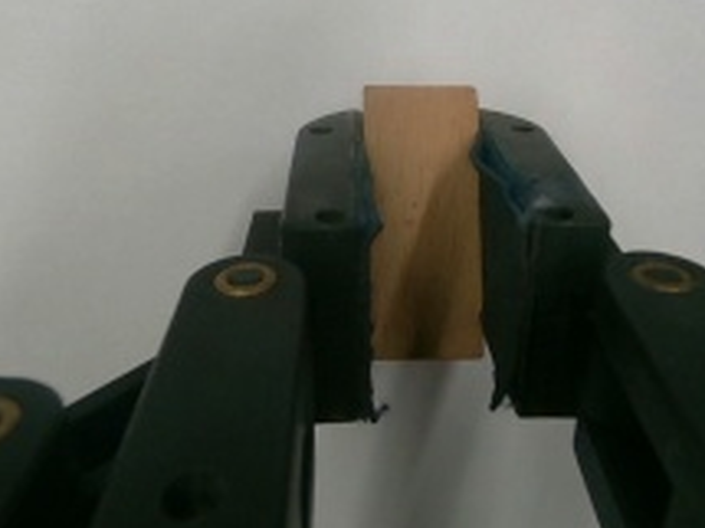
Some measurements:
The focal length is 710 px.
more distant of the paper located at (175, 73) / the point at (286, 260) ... paper located at (175, 73)
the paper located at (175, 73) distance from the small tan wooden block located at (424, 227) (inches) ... 2.0
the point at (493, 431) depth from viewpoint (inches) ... 4.4
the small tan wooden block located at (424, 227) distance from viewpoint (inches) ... 4.0
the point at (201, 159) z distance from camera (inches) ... 4.5
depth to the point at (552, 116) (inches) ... 4.6
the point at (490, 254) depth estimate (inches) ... 3.7
